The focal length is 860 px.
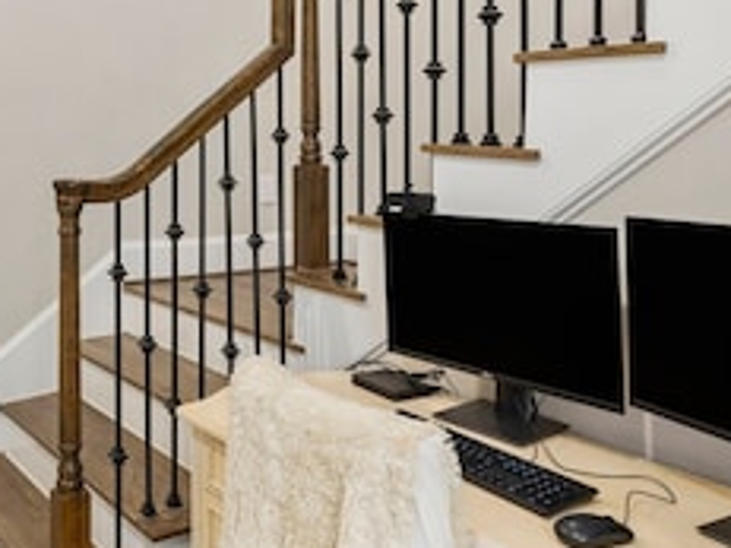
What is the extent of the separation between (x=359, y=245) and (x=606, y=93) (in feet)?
2.35

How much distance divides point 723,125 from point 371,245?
0.84 m

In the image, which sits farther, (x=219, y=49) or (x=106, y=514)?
(x=219, y=49)

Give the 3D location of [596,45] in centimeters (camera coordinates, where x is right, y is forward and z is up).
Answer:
(44, 177, 46)

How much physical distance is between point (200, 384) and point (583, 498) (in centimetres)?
121

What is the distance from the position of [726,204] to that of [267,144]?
2.23 meters

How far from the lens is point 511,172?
77.2 inches

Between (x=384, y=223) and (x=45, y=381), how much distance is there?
168 cm

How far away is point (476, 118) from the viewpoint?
10.8ft

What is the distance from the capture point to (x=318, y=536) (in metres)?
1.37

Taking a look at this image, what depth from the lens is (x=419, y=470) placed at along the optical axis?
1260 millimetres

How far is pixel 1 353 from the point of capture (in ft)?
9.65

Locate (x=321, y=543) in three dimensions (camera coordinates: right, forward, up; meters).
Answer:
(-0.08, 1.37, -0.39)

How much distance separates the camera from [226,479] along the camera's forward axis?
1.55 metres

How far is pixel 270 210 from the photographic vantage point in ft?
11.9

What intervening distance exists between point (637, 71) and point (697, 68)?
4.5 inches

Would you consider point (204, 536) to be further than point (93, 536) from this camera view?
No

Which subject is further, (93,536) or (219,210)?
(219,210)

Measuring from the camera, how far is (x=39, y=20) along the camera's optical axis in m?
2.86

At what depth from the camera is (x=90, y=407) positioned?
2.86m

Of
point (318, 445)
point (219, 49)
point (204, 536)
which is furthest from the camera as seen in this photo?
point (219, 49)

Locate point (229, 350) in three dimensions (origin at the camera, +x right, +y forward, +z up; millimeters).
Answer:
(-382, 2347, -196)

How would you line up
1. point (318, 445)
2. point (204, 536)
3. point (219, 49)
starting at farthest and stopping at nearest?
1. point (219, 49)
2. point (204, 536)
3. point (318, 445)
